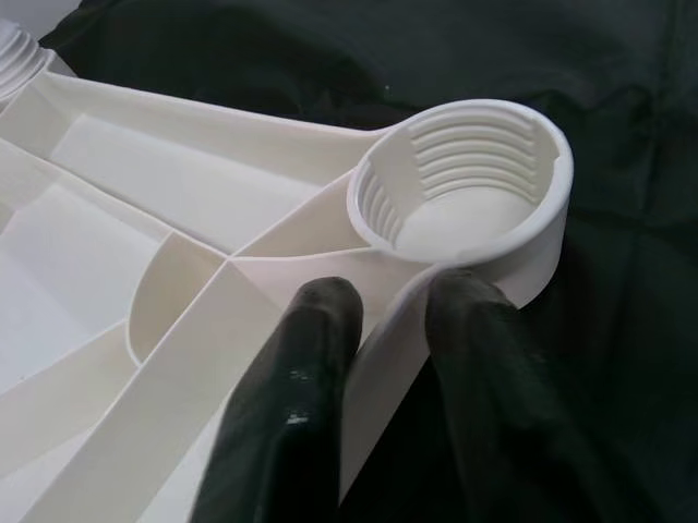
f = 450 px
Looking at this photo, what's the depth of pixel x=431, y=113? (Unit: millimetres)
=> 125
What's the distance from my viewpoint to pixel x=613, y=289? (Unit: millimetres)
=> 119
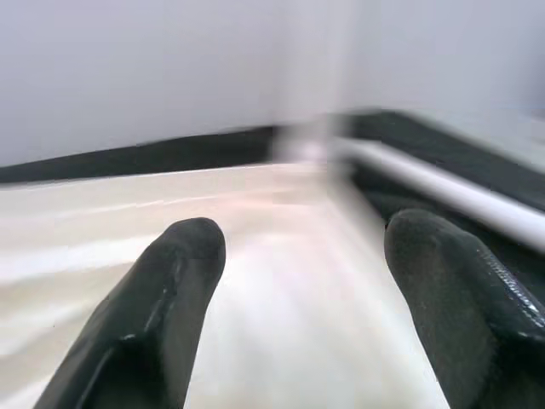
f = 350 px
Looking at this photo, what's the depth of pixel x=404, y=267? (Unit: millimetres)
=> 93
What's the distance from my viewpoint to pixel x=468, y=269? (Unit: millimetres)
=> 66
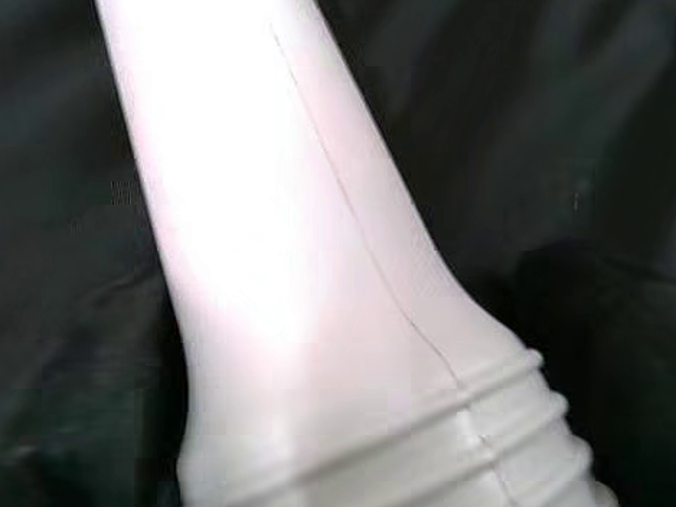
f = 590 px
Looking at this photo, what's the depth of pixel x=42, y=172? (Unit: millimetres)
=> 96
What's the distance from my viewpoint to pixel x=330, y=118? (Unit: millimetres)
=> 79
